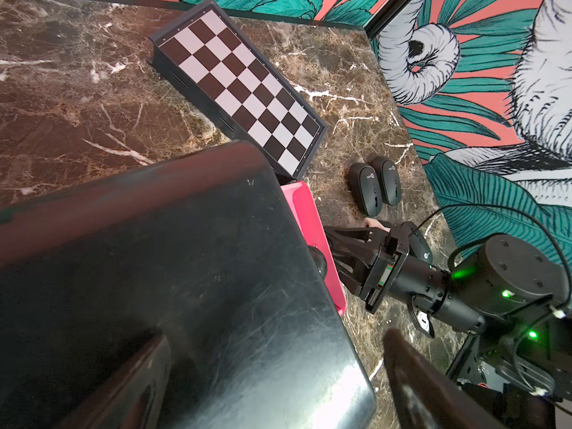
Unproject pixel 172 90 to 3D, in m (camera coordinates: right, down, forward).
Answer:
(-0.151, -0.155, 0.313)

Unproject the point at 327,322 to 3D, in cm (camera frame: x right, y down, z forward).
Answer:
(2.3, 5.7, 13.9)

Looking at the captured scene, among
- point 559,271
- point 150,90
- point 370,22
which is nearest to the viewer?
point 559,271

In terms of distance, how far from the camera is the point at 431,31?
1.908 feet

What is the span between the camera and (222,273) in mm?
115

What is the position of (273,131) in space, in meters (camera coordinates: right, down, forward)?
(-0.018, -0.111, 0.341)

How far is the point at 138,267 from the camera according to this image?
0.323 feet

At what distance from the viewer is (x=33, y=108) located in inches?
9.13

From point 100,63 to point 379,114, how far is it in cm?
51.8

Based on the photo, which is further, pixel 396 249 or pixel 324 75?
pixel 324 75

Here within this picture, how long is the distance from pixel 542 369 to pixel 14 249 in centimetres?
39.2

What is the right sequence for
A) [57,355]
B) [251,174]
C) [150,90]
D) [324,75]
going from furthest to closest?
[324,75] → [150,90] → [251,174] → [57,355]

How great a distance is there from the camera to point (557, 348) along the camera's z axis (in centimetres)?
23.4

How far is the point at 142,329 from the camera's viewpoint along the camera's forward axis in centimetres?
9.5

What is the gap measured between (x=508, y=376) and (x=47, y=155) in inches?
19.70

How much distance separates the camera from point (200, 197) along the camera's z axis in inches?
4.69

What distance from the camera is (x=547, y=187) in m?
0.524

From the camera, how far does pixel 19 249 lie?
0.085 m

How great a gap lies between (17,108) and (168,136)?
0.455 feet

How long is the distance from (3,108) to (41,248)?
24.9cm

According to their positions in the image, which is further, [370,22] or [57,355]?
[370,22]

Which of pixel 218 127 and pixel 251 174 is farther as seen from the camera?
pixel 218 127

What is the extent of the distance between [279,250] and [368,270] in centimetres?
19.1
